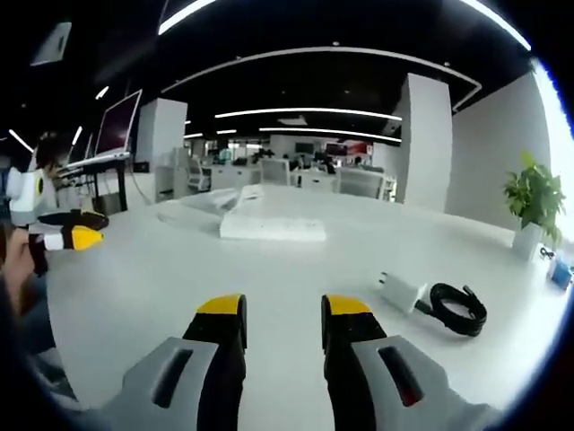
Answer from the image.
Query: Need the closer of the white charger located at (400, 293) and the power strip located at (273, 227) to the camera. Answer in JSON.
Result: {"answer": "white charger"}
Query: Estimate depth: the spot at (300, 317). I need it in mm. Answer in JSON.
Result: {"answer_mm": 172}
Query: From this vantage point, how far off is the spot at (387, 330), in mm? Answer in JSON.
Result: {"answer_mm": 145}
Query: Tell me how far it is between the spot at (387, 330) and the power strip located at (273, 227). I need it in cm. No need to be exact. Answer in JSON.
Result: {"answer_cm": 27}
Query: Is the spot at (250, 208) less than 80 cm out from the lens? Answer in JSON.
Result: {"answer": true}
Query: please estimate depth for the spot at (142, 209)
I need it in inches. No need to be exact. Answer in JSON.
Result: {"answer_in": 19}
